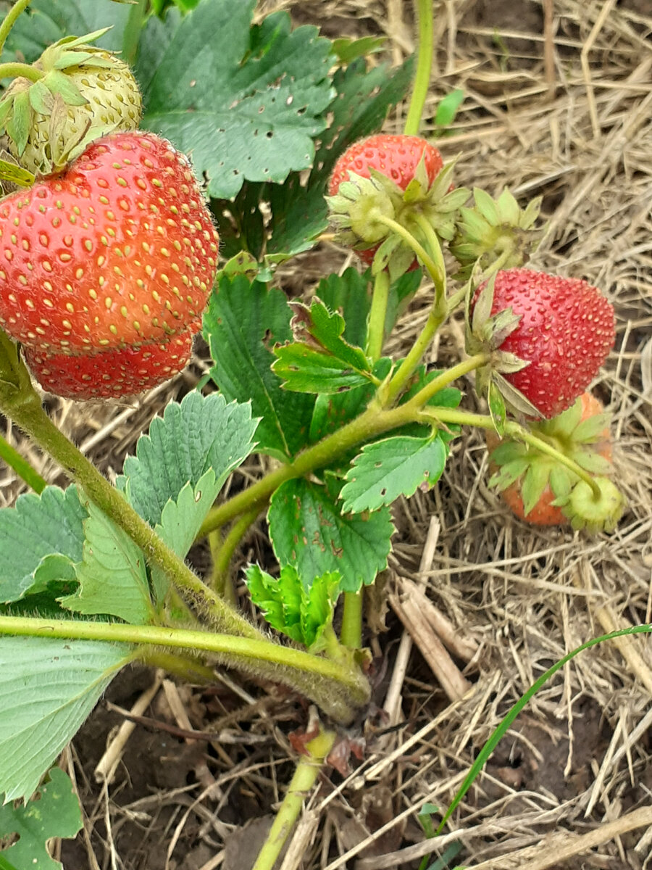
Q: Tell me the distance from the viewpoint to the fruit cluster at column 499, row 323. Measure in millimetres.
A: 226
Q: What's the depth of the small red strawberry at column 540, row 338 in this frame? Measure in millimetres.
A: 235
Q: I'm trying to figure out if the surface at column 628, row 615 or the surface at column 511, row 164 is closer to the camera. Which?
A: surface at column 628, row 615
